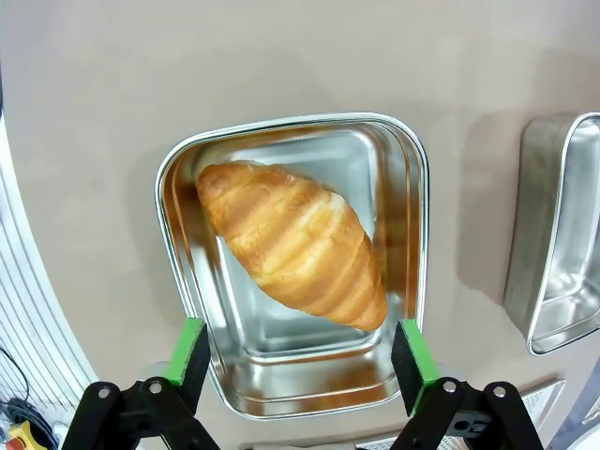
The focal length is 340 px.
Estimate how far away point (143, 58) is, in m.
0.171
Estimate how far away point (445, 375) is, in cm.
9.3
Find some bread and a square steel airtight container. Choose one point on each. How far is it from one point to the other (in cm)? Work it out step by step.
Bread: pixel (295, 245), depth ≈ 16.9 cm
Square steel airtight container: pixel (412, 187), depth ≈ 16.2 cm
Difference across the image ≈ 6.5 cm
Depth difference = 16.9 − 16.2 = 0.7 cm
Total distance = √(difference across the image² + depth difference²) = √(6.5² + 0.7²) = 6.5 cm
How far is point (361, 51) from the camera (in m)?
0.178
